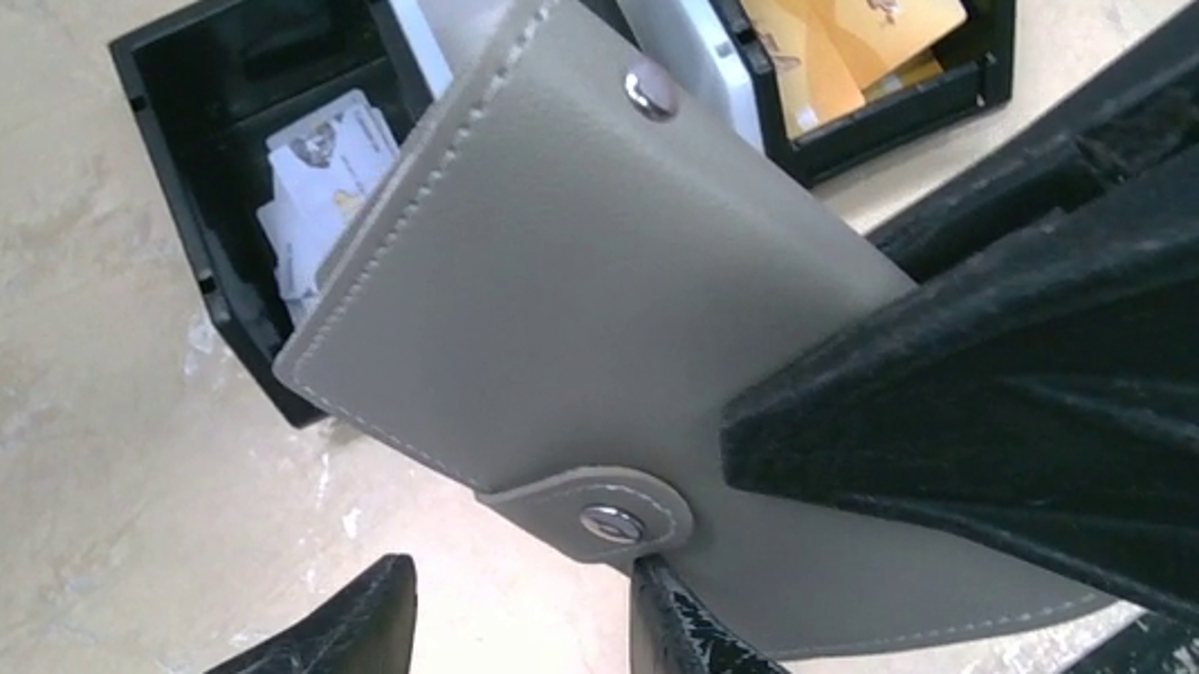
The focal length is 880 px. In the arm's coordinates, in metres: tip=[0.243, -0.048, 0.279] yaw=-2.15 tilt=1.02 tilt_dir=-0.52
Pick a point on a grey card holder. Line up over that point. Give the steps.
Grey card holder: at (578, 263)
Going straight down, the gripper lands at: (602, 589)
Gap right in the image ≈ 0.013 m, ignoring height (the point only appears left of the landing spot because of the viewpoint)
Gap up in the image ≈ 0.036 m
Image right, in the arm's axes = (cos(yaw), sin(yaw)) = (cos(-2.15), sin(-2.15)) = (-0.547, -0.837)
Image up, in the arm's axes = (-sin(yaw), cos(yaw)) = (0.837, -0.547)
Move = gap right × image right + gap up × image up = 0.013 × (-0.547, -0.837) + 0.036 × (0.837, -0.547) = (0.023, -0.031) m
Goal = tip + move = (0.243, -0.048) + (0.023, -0.031) = (0.266, -0.079) m
Length of the move = √(0.023² + (-0.031)²) = 0.039 m
Already lined up (within 0.02 m)? 0.039 ≥ 0.02, so no
